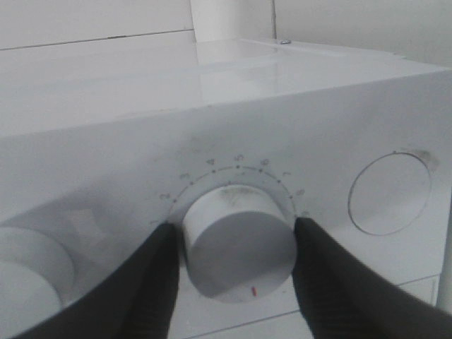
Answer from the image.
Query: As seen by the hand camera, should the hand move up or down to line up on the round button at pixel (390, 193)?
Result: up
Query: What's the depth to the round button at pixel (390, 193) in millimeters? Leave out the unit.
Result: 135
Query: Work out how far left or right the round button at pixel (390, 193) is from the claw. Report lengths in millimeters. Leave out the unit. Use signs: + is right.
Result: +63
